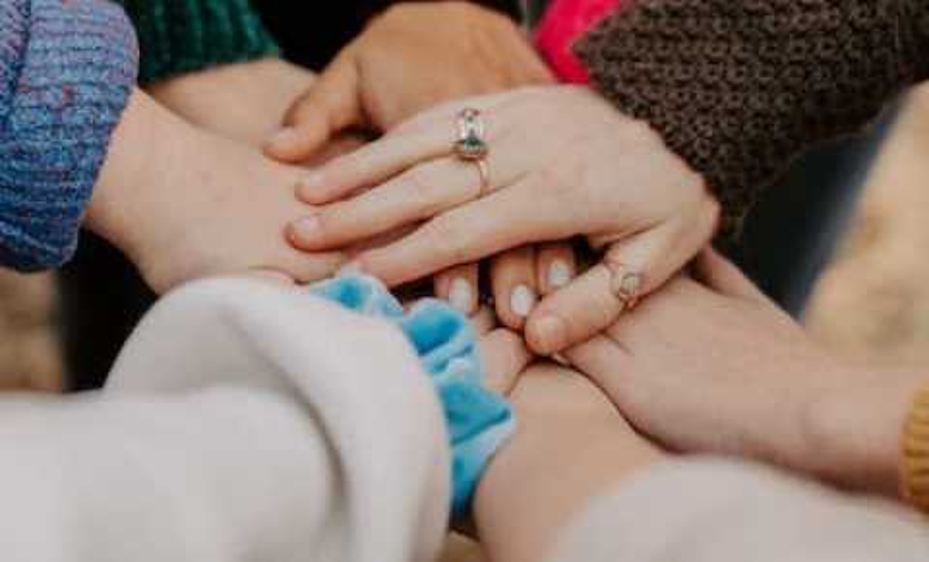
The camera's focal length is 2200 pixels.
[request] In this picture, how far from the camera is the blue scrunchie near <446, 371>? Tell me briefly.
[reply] In camera coordinates, the blue scrunchie near <446, 371> has a depth of 80.8 cm.
